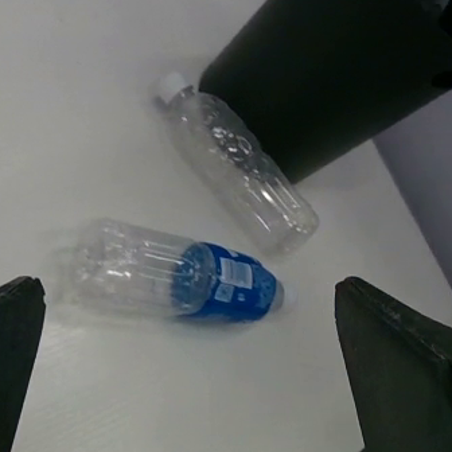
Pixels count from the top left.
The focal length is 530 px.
If the bin near (341, 58) must leave the photo by the nearest side, which way does it travel, left or right? -> Right
A scan reads the image's pixels row by row starting from the top. Which does it reach first, the plain bottle near (241, 159) or the blue-label bottle near (178, 276)? -> The plain bottle
Treated as a south-up map, would the blue-label bottle near (178, 276) lie to the north of the plain bottle near (241, 159)? -> Yes
